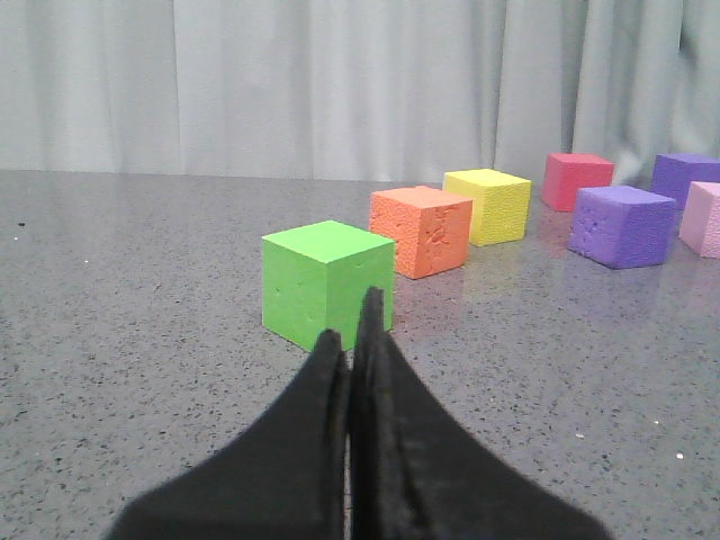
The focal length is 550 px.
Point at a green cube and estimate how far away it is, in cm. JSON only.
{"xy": [321, 267], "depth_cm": 30.7}
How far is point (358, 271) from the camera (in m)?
0.324
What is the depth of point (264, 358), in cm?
32.3
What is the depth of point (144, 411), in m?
0.273
